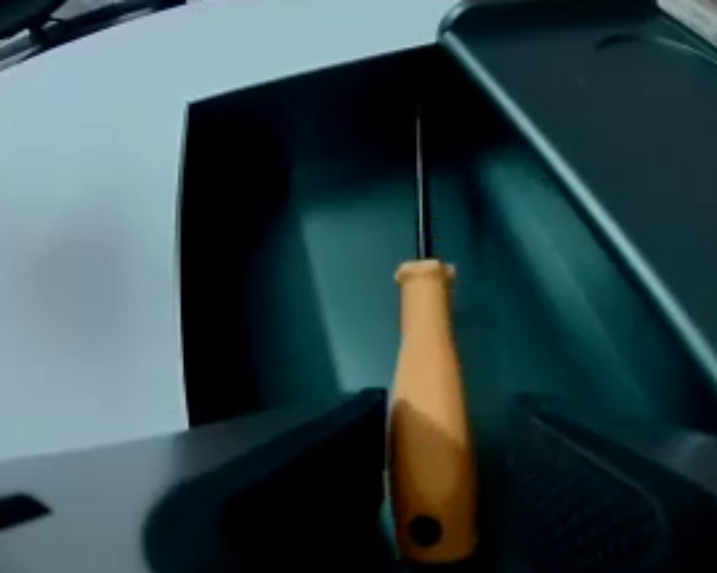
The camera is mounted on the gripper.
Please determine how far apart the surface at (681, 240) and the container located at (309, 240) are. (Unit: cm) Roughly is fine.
The distance is about 15 centimetres.
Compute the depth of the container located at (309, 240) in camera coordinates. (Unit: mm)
Roughly 193 millimetres.
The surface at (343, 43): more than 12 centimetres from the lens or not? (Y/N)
Y.
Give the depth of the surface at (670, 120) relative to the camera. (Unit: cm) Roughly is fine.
Estimated at 12 centimetres.
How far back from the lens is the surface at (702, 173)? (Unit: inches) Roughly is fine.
4 inches, roughly.
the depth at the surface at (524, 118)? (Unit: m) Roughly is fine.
Roughly 0.12 metres.
